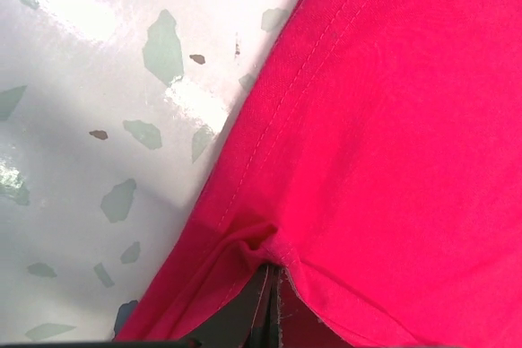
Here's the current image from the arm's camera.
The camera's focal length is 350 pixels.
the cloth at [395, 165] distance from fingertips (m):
0.080
